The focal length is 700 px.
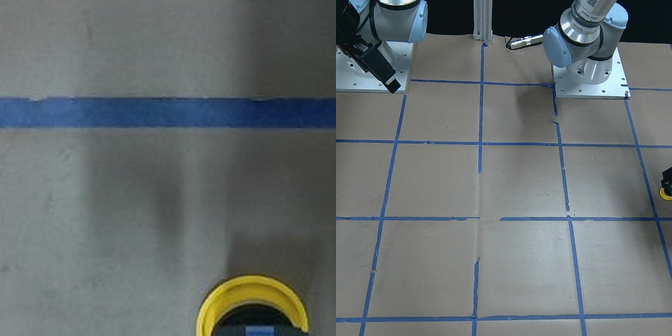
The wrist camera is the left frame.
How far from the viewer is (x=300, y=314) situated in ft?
0.690

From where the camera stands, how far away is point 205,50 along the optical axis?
7.72 inches

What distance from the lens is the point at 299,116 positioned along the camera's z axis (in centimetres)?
19.9

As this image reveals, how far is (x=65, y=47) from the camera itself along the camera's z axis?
197mm

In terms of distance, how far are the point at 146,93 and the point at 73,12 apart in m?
0.029

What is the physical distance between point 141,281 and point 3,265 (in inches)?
1.59

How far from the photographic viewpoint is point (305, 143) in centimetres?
20.1

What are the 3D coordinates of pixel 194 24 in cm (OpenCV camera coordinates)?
(0.8, -4.0, 19.5)

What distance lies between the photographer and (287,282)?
211 millimetres

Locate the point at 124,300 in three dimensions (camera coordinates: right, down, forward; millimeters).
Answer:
(-13, 40, 213)

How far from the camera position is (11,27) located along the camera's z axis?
196 mm

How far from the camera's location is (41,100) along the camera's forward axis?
0.200m

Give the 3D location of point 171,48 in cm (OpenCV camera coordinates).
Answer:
(0.1, -3.3, 19.6)

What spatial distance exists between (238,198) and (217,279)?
0.086ft

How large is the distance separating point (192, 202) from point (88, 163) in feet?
0.105

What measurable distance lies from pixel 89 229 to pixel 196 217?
32 mm

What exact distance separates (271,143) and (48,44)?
0.223 ft

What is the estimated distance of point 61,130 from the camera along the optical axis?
202mm
